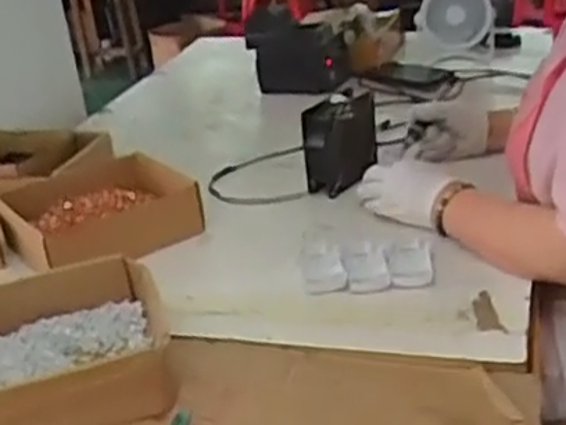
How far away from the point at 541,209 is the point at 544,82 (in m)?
0.133

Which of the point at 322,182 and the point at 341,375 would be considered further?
the point at 322,182

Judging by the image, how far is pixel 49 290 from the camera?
867 millimetres

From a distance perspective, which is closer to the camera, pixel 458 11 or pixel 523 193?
pixel 523 193

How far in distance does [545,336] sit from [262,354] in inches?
12.15

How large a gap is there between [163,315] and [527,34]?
3.146 feet

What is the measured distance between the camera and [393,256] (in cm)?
94.3

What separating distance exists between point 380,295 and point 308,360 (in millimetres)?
114

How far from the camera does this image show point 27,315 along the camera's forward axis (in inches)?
34.32

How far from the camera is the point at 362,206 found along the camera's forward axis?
41.23 inches

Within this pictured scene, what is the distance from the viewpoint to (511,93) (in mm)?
1254

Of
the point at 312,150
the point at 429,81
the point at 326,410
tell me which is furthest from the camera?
the point at 429,81

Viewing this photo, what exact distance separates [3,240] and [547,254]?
2.052 feet

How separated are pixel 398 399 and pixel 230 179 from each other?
46.9 cm

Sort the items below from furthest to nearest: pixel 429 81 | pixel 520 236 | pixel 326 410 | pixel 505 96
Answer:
1. pixel 429 81
2. pixel 505 96
3. pixel 520 236
4. pixel 326 410

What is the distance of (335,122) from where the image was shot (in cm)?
106.1

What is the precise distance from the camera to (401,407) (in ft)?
2.430

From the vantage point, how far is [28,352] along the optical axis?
33.26 inches

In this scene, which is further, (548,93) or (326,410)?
(548,93)

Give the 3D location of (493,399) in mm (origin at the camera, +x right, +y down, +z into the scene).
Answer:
(181, 161, 740)

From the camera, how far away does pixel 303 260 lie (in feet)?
3.142

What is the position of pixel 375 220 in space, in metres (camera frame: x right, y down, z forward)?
(0.109, 0.009, 1.018)

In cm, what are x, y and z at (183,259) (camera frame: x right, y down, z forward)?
(-11.0, 5.2, 96.1)
